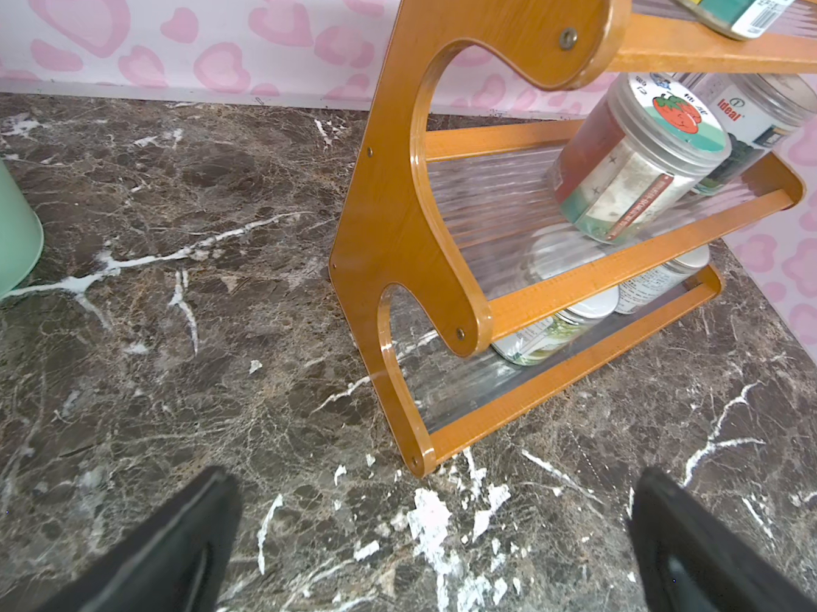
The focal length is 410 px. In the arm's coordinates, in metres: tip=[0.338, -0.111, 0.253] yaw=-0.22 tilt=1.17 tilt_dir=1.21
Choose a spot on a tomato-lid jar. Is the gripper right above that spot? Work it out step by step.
Tomato-lid jar: pixel (637, 170)
Where the gripper would land: (314, 564)
Offset right in the image ≈ 0.142 m
Offset up in the image ≈ 0.179 m
Image right, in the arm's axes = (cos(yaw), sin(yaw)) = (cos(-0.22), sin(-0.22)) = (0.976, -0.218)
Image up, in the arm's axes = (-sin(yaw), cos(yaw)) = (0.218, 0.976)
Move = offset right × image right + offset up × image up = 0.142 × (0.976, -0.218) + 0.179 × (0.218, 0.976) = (0.178, 0.144) m
New position = tip + move = (0.338, -0.111) + (0.178, 0.144) = (0.516, 0.033) m
Distance to move = √(0.178² + 0.144²) = 0.229 m
Lined up (within 0.02 m)? 0.229 ≥ 0.02, so no
